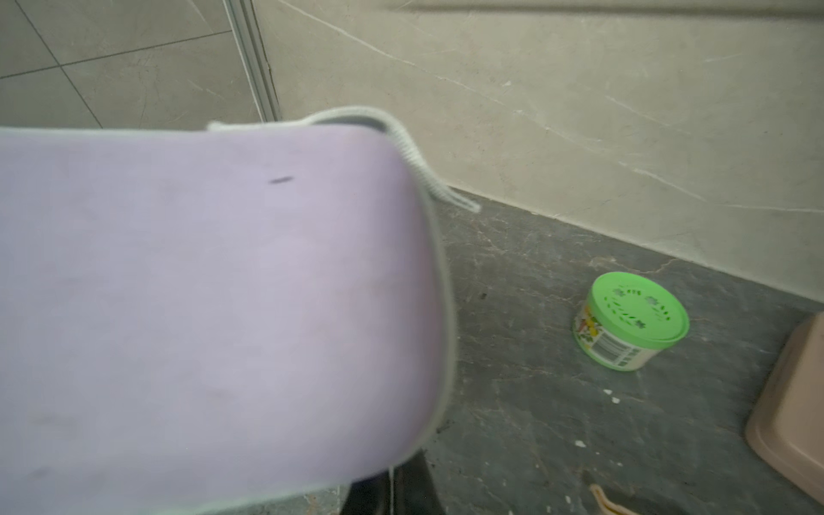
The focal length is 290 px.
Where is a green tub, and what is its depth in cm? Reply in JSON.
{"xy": [633, 321], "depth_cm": 23.2}
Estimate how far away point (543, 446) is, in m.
0.220
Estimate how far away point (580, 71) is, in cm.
31.5
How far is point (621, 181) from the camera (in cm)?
34.7
